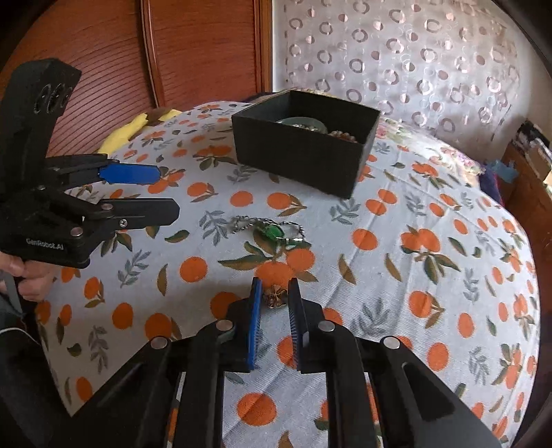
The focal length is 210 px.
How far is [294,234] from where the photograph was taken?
0.159 meters

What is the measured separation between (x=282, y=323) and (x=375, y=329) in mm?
59

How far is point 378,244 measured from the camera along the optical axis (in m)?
0.152

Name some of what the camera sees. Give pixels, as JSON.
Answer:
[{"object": "wooden wardrobe", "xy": [172, 51]}]

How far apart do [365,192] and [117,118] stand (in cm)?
91.3

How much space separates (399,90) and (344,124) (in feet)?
6.064

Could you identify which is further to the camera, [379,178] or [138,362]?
[379,178]

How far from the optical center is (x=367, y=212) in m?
0.173

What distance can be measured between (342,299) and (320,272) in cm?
2.4

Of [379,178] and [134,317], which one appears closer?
[134,317]

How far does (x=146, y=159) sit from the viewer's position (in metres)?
0.246

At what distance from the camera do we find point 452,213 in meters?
0.173

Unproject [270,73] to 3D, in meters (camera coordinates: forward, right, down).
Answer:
(1.826, -0.050, -1.708)

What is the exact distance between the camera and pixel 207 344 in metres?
0.066

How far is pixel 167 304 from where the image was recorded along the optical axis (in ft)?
0.406

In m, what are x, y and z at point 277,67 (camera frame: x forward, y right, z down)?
(1.761, 0.031, -1.756)

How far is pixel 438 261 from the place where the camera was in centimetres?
13.9

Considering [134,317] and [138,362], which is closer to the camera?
[138,362]
